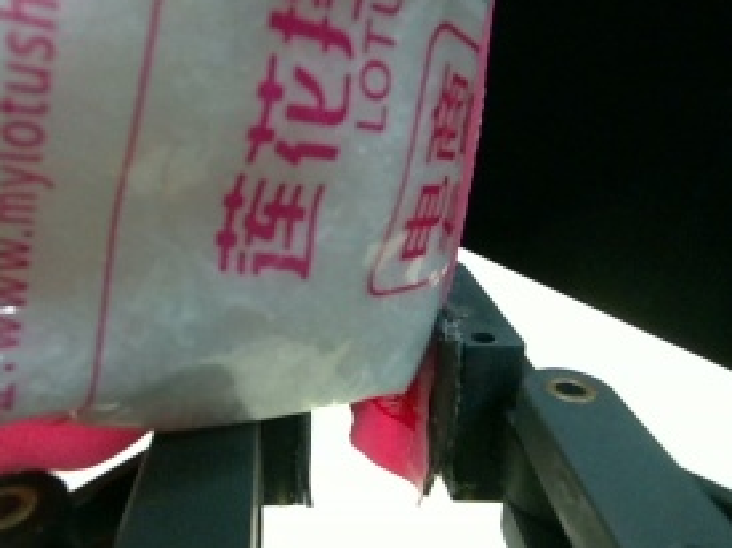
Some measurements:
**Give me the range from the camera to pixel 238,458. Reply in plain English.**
It's roughly 6.0 cm from the lens.

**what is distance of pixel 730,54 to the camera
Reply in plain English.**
32.4 cm from the camera.

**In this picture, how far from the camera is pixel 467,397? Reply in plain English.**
I'd say 7.7 cm.

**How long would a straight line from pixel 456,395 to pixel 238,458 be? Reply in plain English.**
Looks like 3.0 cm.

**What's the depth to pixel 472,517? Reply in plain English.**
Looks like 18.4 cm.

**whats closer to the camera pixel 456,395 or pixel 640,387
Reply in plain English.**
Pixel 456,395 is closest.

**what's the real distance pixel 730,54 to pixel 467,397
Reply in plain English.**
Around 33.4 cm, point to point.

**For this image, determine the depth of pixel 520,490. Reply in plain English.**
That's 7.6 cm.

